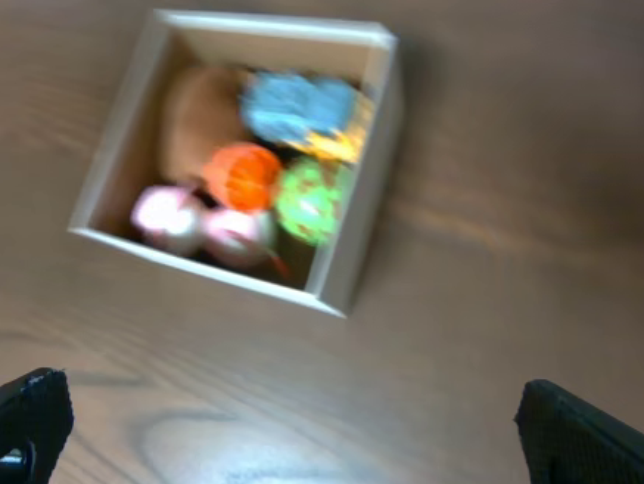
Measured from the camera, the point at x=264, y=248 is 37.0 centimeters away.
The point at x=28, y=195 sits 48.1 centimeters from the camera.
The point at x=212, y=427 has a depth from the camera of 38.0 centimeters.
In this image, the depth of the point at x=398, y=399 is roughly 35.6 centimeters.
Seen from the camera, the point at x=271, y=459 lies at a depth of 36.4 centimeters.
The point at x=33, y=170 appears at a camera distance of 48.9 centimeters.
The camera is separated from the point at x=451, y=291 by 36.7 centimeters.
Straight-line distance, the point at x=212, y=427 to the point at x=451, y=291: 21.6 centimeters.
